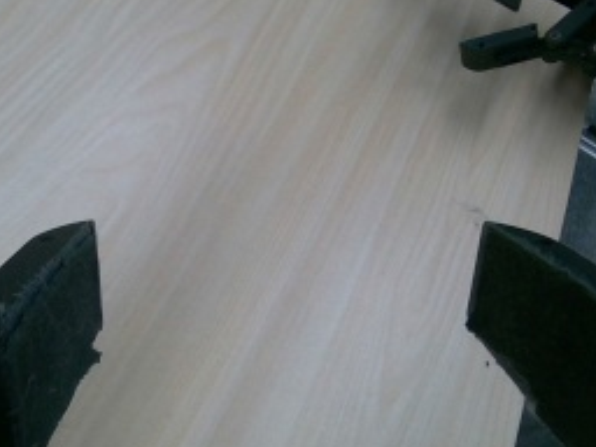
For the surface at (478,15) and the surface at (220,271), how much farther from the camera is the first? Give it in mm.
Approx. 146 millimeters.
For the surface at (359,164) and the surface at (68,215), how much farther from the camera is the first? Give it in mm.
Approx. 71 millimeters.
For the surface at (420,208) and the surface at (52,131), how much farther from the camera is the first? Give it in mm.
Approx. 60 millimeters.
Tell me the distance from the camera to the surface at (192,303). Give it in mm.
Approx. 236 millimeters.
